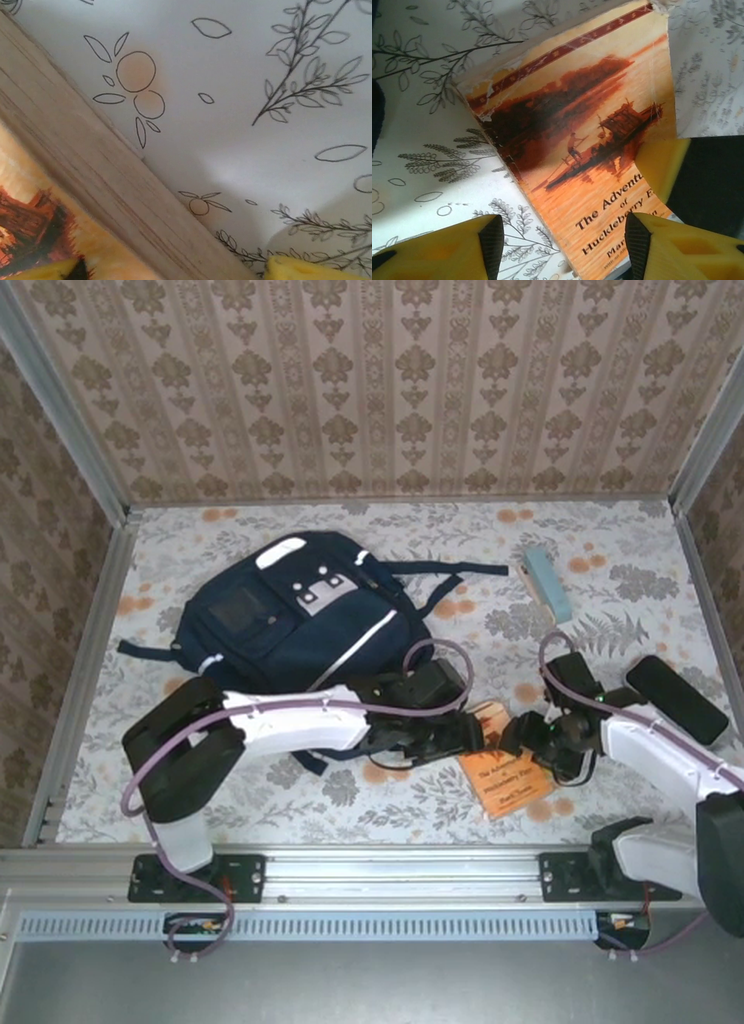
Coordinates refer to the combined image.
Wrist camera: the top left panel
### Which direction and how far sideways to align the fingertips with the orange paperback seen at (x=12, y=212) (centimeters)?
Around 5 centimeters to the left.

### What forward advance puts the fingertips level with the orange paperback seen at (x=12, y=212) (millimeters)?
7 millimeters forward.

